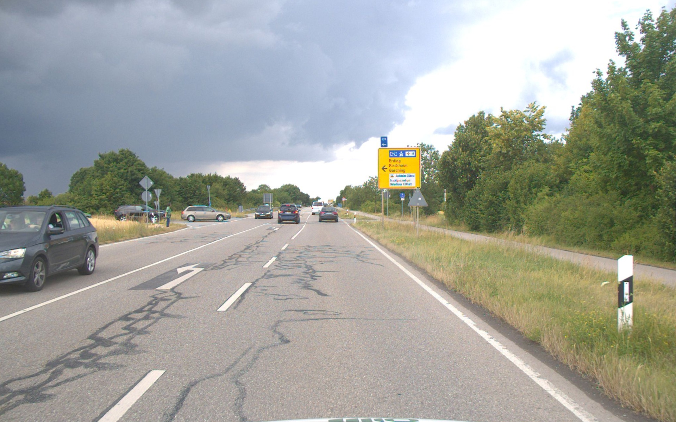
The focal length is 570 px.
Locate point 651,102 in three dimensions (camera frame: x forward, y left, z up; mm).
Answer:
(18632, -10092, 3270)

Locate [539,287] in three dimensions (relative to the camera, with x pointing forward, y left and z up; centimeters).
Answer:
(916, -317, -122)

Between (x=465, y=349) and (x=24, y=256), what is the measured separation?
800cm

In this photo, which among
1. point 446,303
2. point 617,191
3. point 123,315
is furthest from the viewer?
point 617,191

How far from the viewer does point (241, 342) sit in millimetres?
6339

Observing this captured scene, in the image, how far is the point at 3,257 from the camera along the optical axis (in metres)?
9.95

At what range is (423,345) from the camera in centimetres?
638

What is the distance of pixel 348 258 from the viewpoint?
16.7 m

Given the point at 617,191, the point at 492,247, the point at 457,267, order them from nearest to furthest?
the point at 457,267 < the point at 492,247 < the point at 617,191

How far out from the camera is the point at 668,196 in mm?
15993

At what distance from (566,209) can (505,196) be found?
7471 mm

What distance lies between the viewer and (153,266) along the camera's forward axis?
14.2m

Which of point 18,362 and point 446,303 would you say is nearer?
point 18,362

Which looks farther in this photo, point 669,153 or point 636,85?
point 636,85

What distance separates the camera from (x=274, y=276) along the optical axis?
12412 mm

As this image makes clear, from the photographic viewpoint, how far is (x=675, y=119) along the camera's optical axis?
18527 millimetres

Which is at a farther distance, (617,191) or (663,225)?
(617,191)

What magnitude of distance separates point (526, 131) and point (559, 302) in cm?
2924

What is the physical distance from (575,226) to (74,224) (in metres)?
18.4

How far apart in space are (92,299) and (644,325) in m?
7.90

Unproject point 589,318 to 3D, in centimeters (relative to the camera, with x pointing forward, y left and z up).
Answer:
(600, -259, -111)

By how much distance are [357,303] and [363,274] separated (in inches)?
146

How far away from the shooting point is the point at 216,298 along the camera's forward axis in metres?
9.28
